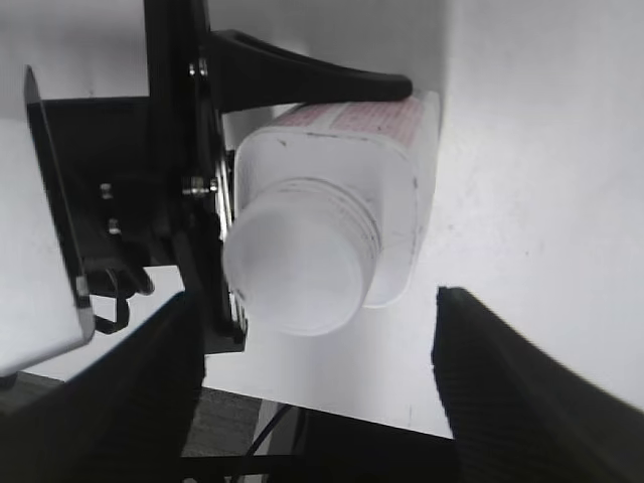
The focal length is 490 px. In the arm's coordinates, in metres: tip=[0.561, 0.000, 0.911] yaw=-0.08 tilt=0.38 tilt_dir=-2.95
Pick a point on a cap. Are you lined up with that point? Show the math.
Cap: at (297, 266)
Where the gripper would land: (323, 319)
Gap right in the picture: about -0.008 m
Gap up in the picture: about 0.013 m
Picture right, in the arm's axes = (cos(yaw), sin(yaw)) = (cos(-0.08), sin(-0.08)) = (0.997, -0.080)
Picture up, in the arm's axes = (-sin(yaw), cos(yaw)) = (0.080, 0.997)
Move = gap right * picture right + gap up * picture up = -0.008 * (0.997, -0.080) + 0.013 * (0.080, 0.997) = (-0.007, 0.014) m
New position = tip + move = (0.561, 0.000) + (-0.007, 0.014) = (0.554, 0.014) m
Distance to move = sqrt((-0.007)^2 + 0.014^2) = 0.016 m
Lined up (within 0.02 m)? 0.016 < 0.02, so yes
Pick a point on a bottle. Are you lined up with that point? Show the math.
Bottle: at (387, 171)
Where the gripper would land: (323, 319)
Gap right in the picture: about 0.006 m
Gap up in the picture: about 0.028 m
Picture right, in the arm's axes = (cos(yaw), sin(yaw)) = (cos(-0.08), sin(-0.08)) = (0.997, -0.080)
Picture up, in the arm's axes = (-sin(yaw), cos(yaw)) = (0.080, 0.997)
Move = gap right * picture right + gap up * picture up = 0.006 * (0.997, -0.080) + 0.028 * (0.080, 0.997) = (0.008, 0.027) m
New position = tip + move = (0.561, 0.000) + (0.008, 0.027) = (0.569, 0.027) m
Distance to move = sqrt(0.008^2 + 0.027^2) = 0.028 m
Lined up (within 0.02 m)? 0.028 >= 0.02, so no
